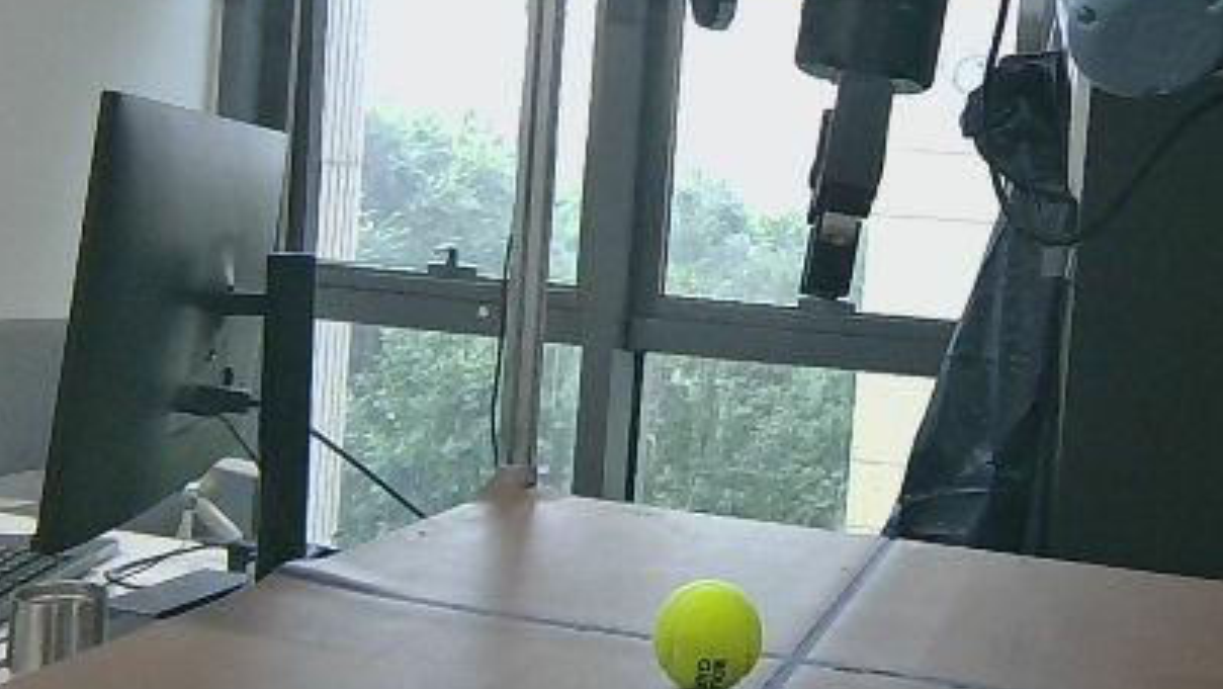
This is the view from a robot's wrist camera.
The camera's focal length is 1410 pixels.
Q: width of the ball at x=708, y=638?
(A) 2 centimetres (B) 3 centimetres (C) 4 centimetres (D) 7 centimetres
A: (D) 7 centimetres
Q: At what distance from the camera does the ball at x=708, y=638 appear?
(A) 60 centimetres (B) 85 centimetres (C) 43 centimetres
A: (B) 85 centimetres
